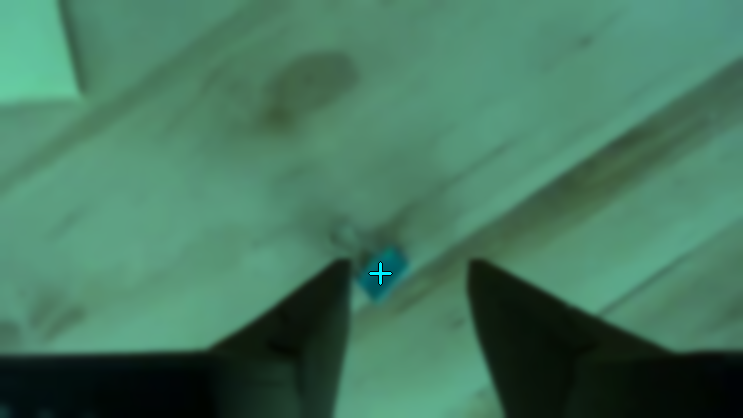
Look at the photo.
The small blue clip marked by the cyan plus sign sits 0.4 in from the gripper's fingertips.
